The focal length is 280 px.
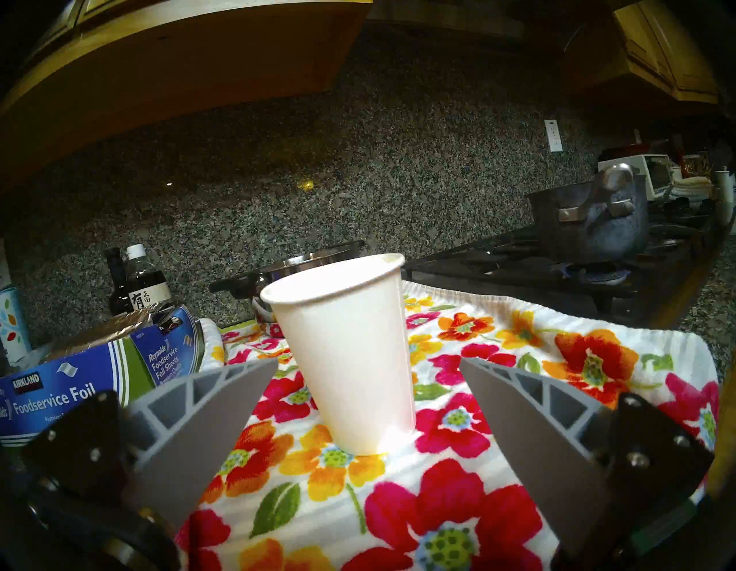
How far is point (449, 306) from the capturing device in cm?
37.6

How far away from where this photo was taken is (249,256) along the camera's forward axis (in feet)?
1.918

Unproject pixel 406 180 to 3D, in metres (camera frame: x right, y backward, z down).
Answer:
(0.099, -0.690, -0.267)

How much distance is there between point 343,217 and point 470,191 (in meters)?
0.377

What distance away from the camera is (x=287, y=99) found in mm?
571

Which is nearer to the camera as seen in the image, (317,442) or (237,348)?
(317,442)

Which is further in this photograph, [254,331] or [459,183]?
[459,183]

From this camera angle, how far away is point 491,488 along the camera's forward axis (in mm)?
118

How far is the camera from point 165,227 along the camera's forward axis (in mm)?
521

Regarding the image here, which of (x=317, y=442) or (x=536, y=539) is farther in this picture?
(x=317, y=442)

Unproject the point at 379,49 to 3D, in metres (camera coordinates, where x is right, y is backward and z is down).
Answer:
(0.031, -0.622, -0.593)

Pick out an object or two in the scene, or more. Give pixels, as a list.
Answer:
- water cup [346,355]

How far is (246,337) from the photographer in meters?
0.453

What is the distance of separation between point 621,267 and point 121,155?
0.862 meters

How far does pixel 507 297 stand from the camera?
293mm

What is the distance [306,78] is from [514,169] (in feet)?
2.121

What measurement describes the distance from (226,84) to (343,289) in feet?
1.904

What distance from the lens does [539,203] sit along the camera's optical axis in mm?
346
